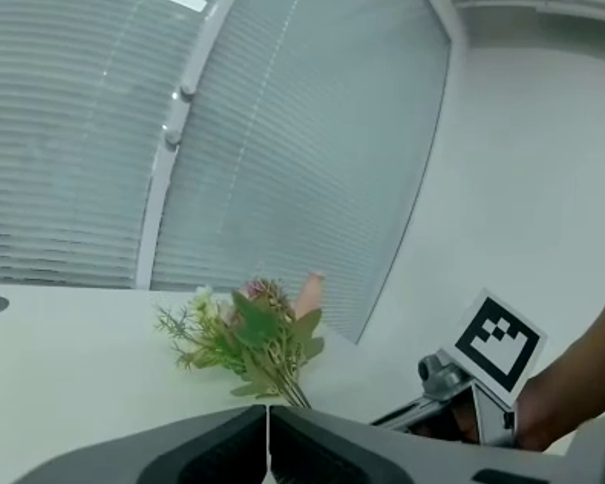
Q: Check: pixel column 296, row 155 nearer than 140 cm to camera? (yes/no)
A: Yes.
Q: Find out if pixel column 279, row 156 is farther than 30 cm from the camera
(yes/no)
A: Yes.
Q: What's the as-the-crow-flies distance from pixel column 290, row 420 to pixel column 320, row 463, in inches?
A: 0.9 in
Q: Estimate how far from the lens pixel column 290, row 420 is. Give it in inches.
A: 3.0 in from the camera.
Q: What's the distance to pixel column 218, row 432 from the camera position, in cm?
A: I'd say 6.0 cm.
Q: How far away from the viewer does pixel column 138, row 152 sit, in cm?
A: It's about 39.7 cm away.
